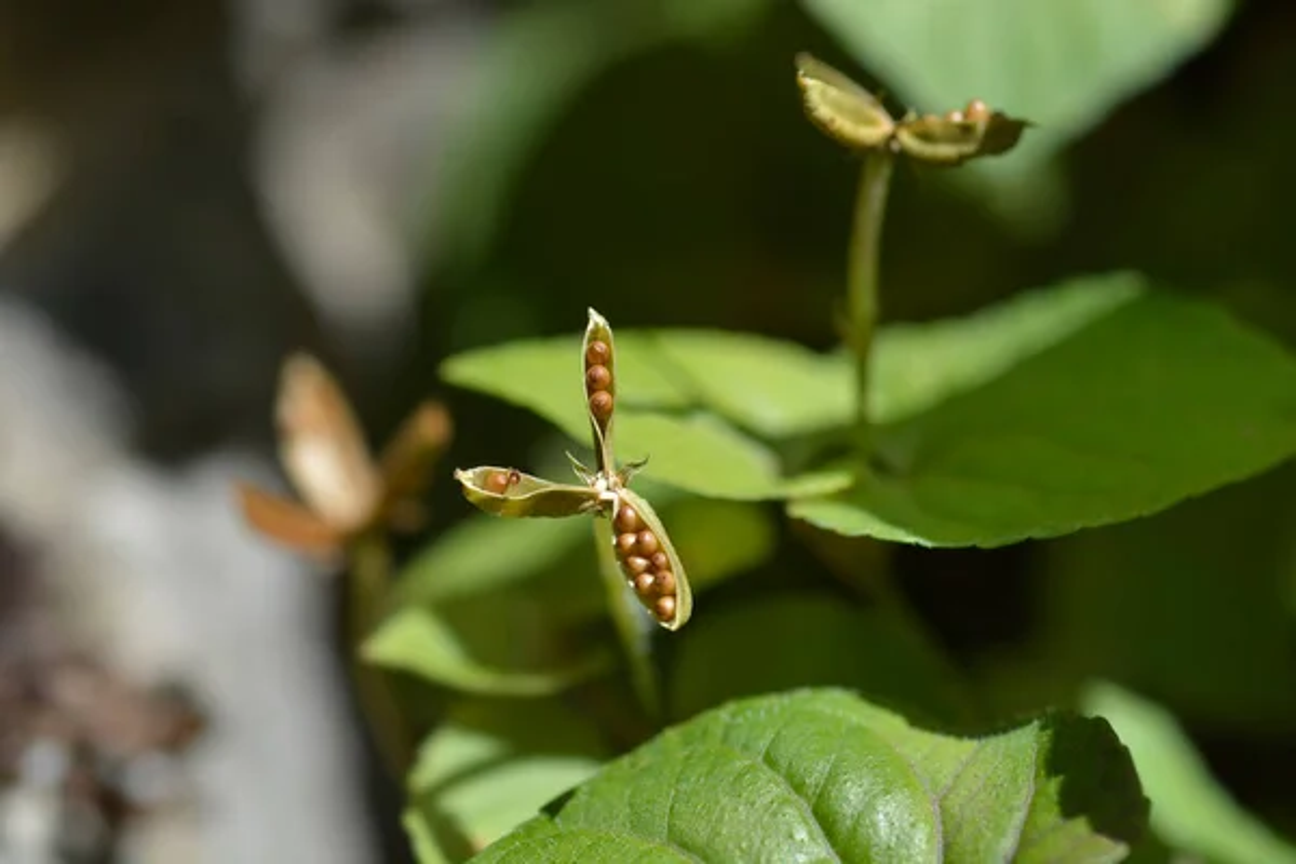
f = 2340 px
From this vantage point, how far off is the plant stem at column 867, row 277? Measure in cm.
13.9cm
